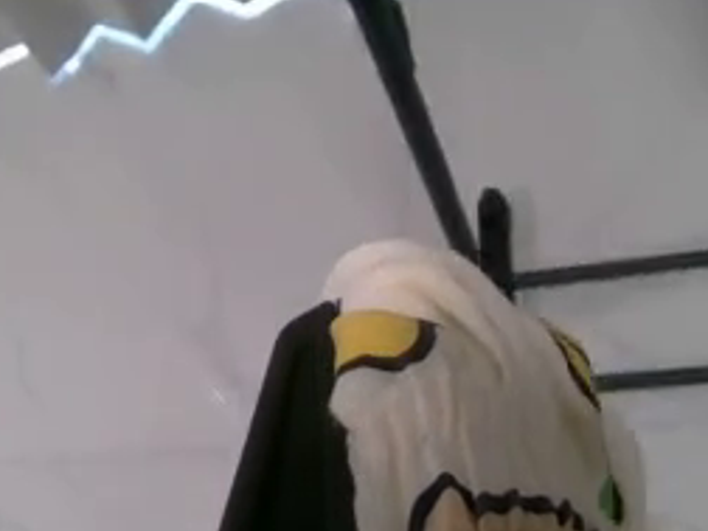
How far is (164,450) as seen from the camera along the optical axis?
1.134 m

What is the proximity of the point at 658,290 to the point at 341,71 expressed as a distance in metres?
0.550

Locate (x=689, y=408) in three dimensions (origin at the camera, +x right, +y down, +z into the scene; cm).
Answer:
(34.6, 15.2, 98.3)

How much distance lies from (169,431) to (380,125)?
0.502 m

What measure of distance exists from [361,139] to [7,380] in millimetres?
603

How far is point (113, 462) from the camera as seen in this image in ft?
3.758

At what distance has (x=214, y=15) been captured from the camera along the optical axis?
143.8 centimetres

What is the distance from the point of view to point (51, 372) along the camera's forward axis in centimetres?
124.0

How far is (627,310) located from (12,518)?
0.807m

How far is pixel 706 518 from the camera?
0.923m

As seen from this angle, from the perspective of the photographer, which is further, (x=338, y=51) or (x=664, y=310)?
(x=338, y=51)

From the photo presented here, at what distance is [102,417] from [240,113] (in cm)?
48.6

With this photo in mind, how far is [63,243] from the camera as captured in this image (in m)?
1.346

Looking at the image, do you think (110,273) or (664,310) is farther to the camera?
(110,273)

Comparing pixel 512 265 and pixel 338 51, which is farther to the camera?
pixel 338 51

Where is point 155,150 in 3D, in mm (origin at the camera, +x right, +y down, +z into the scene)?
(-302, -171, 1373)

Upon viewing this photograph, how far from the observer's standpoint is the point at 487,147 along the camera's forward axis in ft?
4.002

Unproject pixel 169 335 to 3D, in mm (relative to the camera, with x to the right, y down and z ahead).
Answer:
(-253, 96, 1218)

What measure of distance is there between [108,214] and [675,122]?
0.778 metres

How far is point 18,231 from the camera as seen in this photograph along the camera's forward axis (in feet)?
4.520

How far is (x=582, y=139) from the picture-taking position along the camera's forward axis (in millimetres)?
1185
